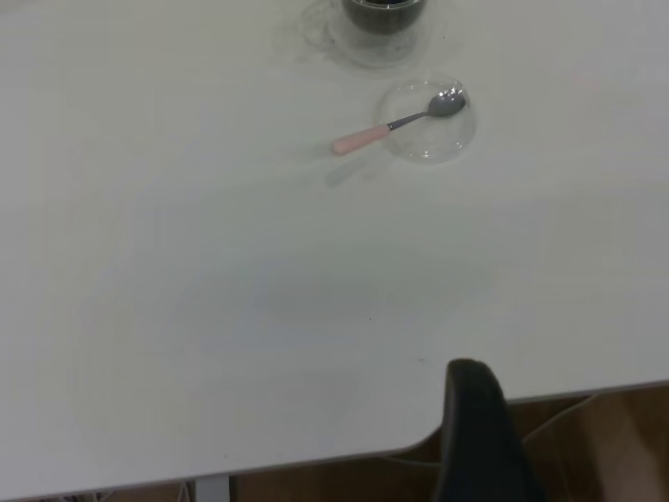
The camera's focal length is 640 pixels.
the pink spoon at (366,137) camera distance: 55.6 centimeters
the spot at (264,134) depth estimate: 56.3 centimeters
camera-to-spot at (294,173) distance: 54.6 centimeters
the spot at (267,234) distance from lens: 52.1 centimeters
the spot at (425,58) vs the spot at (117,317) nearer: the spot at (117,317)
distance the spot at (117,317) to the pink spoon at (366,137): 25.3 centimeters
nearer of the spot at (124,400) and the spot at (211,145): the spot at (124,400)
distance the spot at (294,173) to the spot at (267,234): 6.3 centimeters
